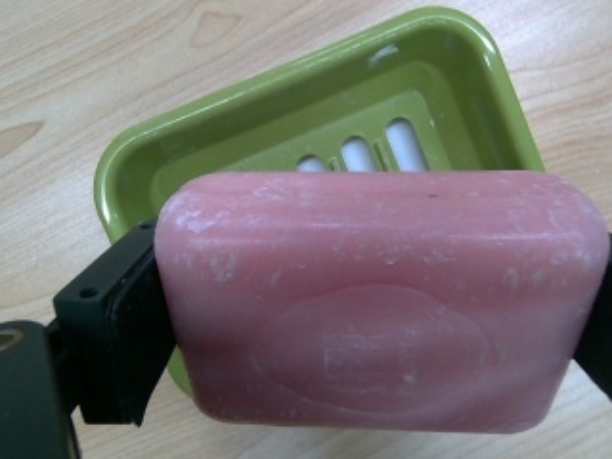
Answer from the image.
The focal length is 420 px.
the pink soap bar at [381, 303] distance to camera: 2.8 inches
distance point [274, 285] to the pink soap bar at [381, 303]: 0.7 inches
the green soap dish at [297, 123] depth from viewpoint: 5.7 inches
closer to camera (point [180, 324] vs point [293, 435]): Point [180, 324]
point [329, 64] depth value: 4.7 inches
point [6, 87] camera distance: 6.3 inches
point [274, 285] z distance from camera: 2.8 inches
lens-to-point [345, 440] distance: 6.4 inches
